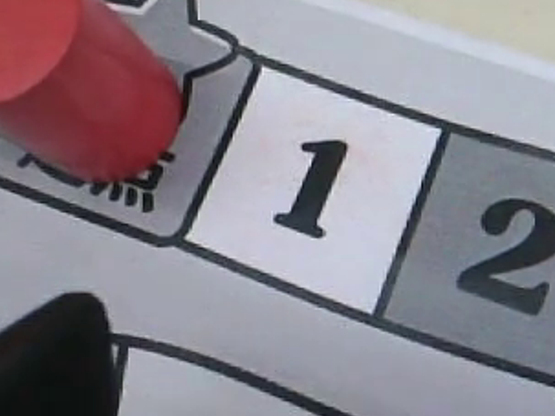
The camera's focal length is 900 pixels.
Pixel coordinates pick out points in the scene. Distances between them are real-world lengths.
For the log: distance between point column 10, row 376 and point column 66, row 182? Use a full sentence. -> The 3D distance between point column 10, row 376 and point column 66, row 182 comes to 5.0 inches.
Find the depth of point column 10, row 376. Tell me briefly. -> The depth of point column 10, row 376 is 3.8 inches.
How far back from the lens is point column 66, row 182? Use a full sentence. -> The range from the camera to point column 66, row 182 is 8.6 inches.
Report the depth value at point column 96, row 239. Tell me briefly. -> Point column 96, row 239 sits 8.4 inches from the camera.
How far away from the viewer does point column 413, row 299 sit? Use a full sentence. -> Along the camera's viewing axis, point column 413, row 299 is 7.7 inches out.
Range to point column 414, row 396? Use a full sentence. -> In camera coordinates, point column 414, row 396 has a depth of 7.5 inches.
